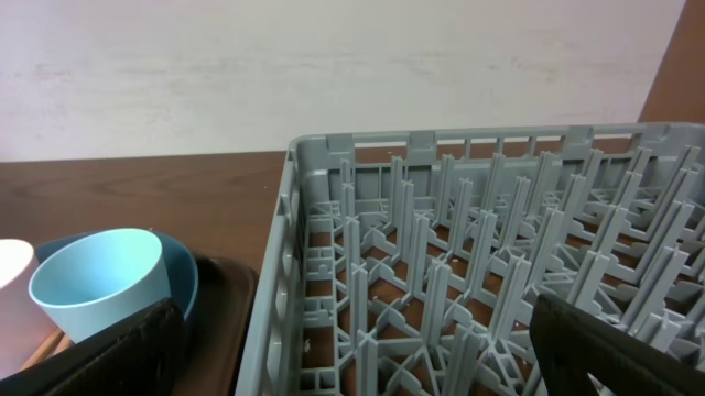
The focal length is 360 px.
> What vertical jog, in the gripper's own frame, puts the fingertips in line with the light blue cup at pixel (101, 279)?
9.8 centimetres down
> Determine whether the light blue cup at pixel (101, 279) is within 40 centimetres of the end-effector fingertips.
yep
